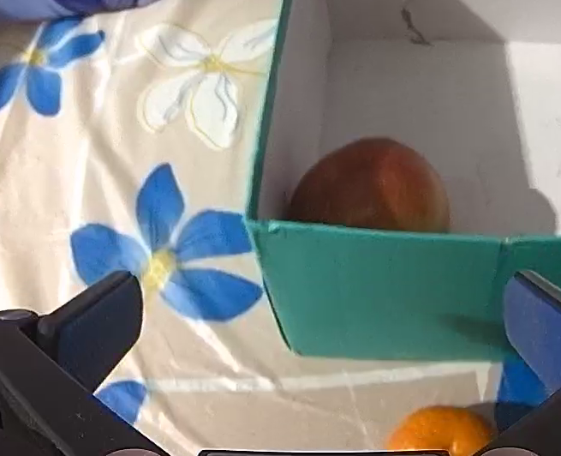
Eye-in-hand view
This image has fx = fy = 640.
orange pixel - (437,430)
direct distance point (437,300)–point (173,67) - 247mm
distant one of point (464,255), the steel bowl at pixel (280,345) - steel bowl not visible
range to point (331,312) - 231mm
